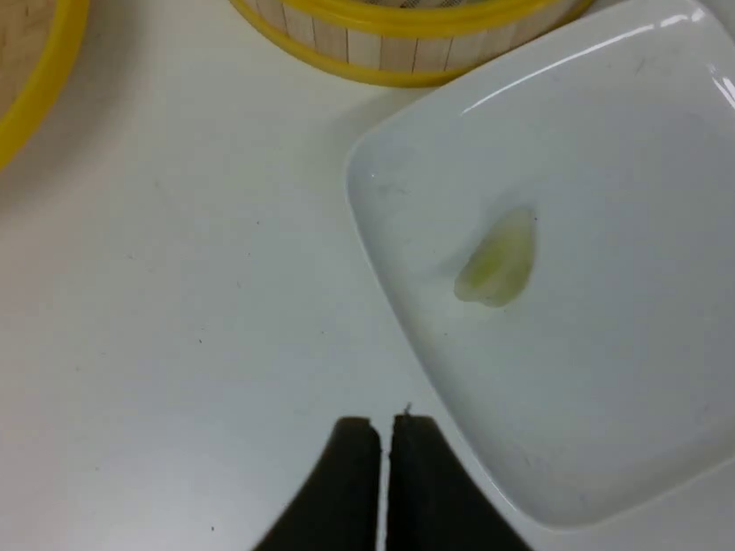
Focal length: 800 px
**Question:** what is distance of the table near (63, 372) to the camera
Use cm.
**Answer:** About 41.4 centimetres

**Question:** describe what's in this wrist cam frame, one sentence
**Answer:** A white square-cornered dish holding a small pale green, dumpling-like item sits on a white surface, with yellow-rimmed round containers at the top and left edges and dark gripper fingers at the bottom.

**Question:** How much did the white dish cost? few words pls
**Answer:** Can't tell from the photo.

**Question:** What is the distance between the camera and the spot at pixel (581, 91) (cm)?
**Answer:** About 45.0 centimetres

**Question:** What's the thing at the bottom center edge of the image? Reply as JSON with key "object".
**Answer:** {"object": "dark gripper fingers"}

